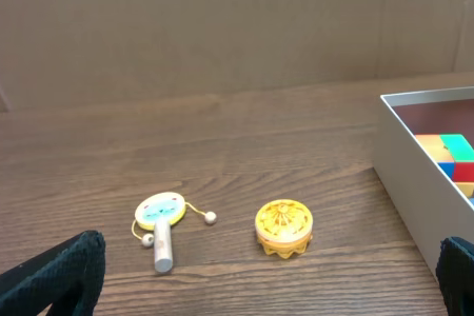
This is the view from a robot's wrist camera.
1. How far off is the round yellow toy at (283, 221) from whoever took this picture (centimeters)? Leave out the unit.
30.5
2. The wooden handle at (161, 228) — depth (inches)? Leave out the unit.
12.4
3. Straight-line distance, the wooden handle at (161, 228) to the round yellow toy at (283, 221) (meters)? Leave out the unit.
0.113
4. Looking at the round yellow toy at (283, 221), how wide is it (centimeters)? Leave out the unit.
4.8
